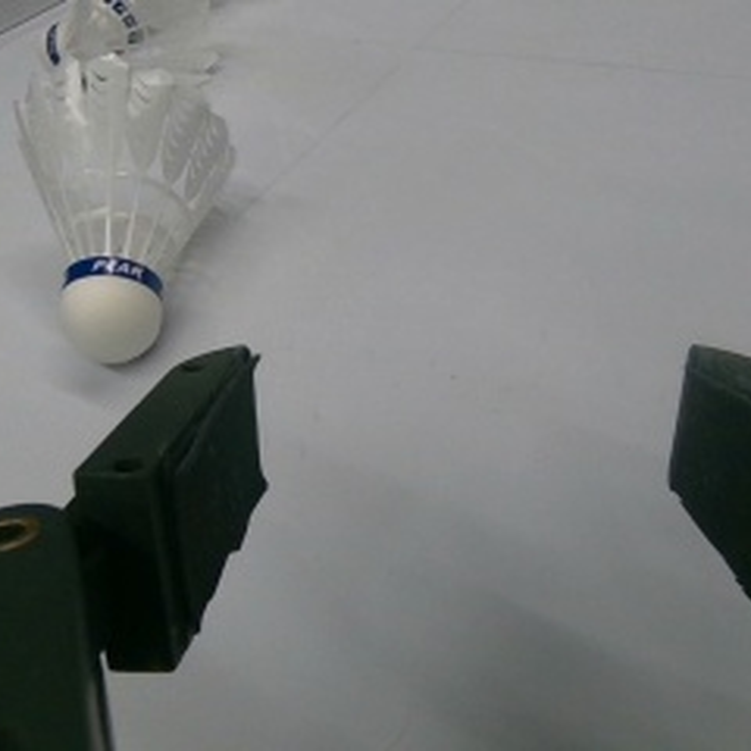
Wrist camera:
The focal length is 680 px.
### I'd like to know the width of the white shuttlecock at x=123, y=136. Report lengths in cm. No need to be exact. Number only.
5

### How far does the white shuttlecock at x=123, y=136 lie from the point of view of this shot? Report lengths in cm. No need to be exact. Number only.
18

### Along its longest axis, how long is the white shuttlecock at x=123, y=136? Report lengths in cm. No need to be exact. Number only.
7

